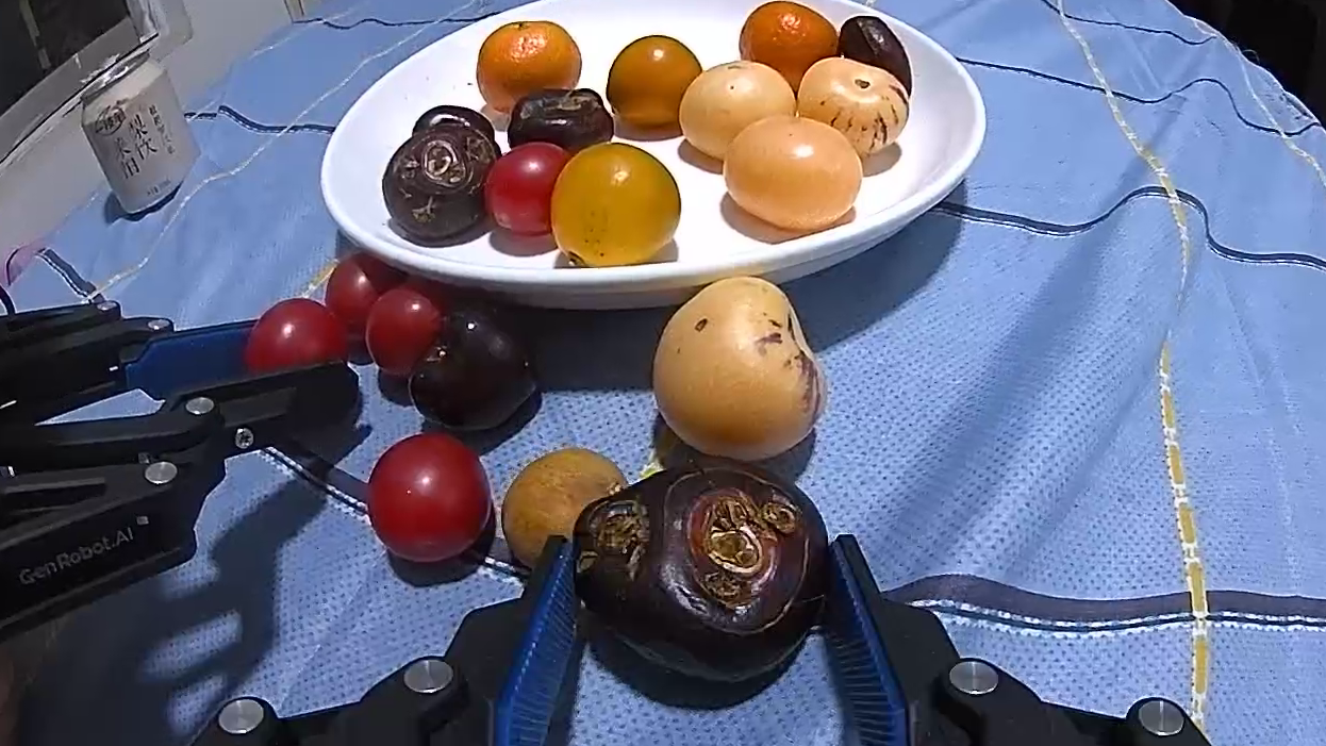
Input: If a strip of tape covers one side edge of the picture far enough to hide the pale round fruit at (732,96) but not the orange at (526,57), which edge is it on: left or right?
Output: Right.
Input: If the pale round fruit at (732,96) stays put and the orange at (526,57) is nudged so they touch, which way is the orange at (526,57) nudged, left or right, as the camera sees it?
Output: Right.
